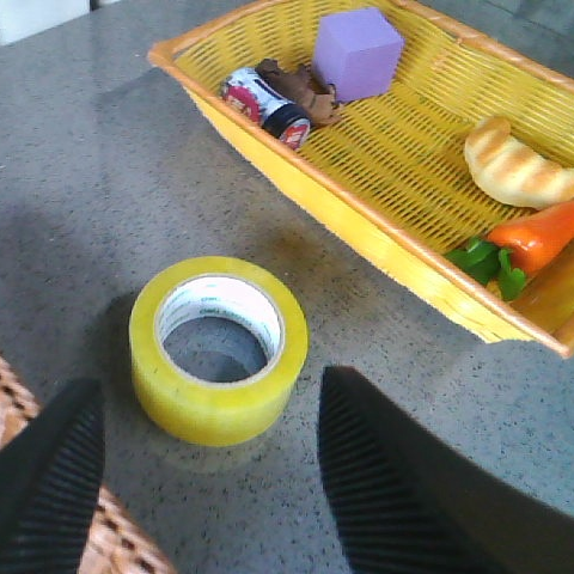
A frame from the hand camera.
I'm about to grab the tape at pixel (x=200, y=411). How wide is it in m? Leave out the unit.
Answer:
0.109
